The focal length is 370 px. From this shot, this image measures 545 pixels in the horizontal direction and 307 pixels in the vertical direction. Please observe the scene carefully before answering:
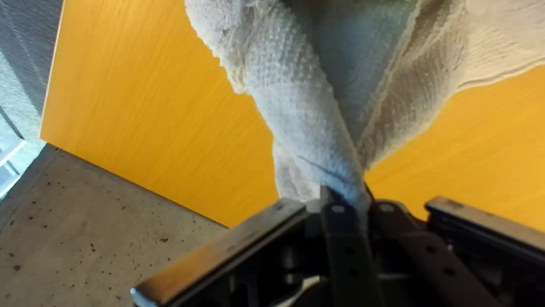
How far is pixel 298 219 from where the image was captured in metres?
0.118

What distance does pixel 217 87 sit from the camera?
14.18 inches

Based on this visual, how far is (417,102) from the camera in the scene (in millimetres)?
165

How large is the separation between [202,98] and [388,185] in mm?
231

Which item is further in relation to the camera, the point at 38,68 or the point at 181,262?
the point at 38,68

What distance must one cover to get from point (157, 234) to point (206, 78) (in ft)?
0.891

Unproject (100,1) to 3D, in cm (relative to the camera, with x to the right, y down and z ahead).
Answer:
(-14.5, -12.8, 31.4)

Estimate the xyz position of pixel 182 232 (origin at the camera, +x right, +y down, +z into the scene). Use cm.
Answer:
(-13.3, 11.7, 54.9)

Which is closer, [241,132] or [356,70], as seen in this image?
[356,70]

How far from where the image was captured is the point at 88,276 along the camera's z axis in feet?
1.502

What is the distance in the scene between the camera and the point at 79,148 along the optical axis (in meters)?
0.494

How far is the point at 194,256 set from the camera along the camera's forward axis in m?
0.101

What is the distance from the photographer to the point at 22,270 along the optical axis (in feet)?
1.396

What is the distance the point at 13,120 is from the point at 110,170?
68.87 inches

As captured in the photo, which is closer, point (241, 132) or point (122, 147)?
point (241, 132)

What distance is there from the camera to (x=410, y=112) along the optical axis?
0.165 meters
